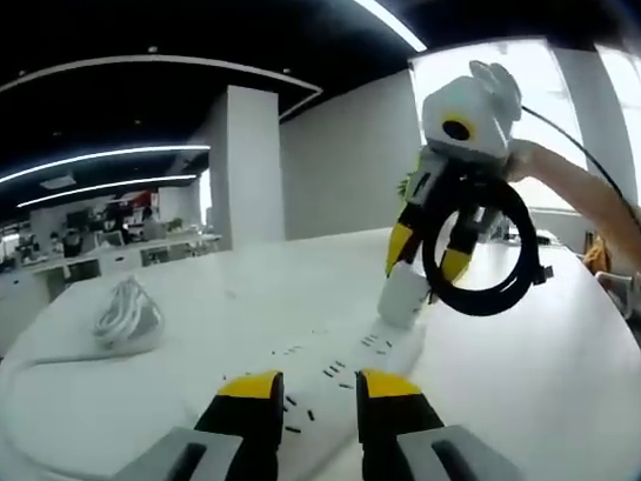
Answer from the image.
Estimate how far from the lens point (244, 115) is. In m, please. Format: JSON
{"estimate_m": 2.53}

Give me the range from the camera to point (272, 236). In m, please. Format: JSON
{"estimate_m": 2.82}

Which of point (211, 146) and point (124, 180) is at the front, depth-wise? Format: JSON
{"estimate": "point (211, 146)"}

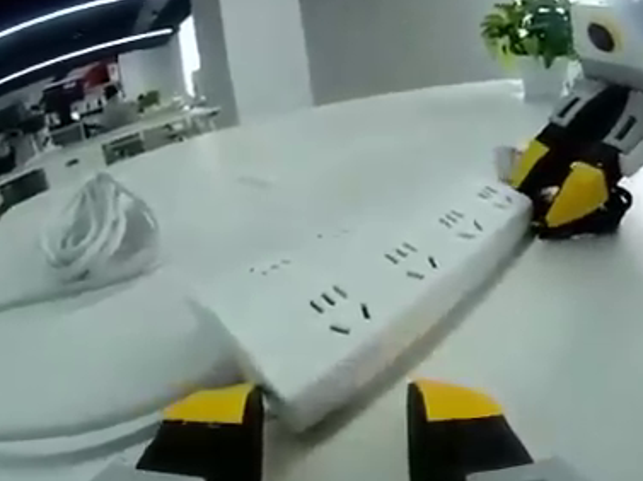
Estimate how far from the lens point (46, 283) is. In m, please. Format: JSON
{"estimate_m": 0.23}

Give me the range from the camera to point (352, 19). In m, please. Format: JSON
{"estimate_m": 2.71}

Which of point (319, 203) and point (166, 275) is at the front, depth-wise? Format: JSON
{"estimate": "point (166, 275)"}

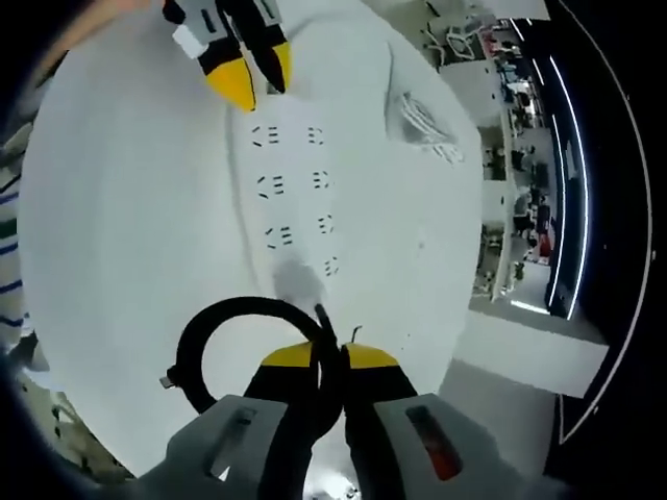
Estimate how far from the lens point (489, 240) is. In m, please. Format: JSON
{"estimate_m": 2.56}

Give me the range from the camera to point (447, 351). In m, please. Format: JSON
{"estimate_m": 0.81}

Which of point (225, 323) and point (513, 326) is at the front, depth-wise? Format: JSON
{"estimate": "point (225, 323)"}

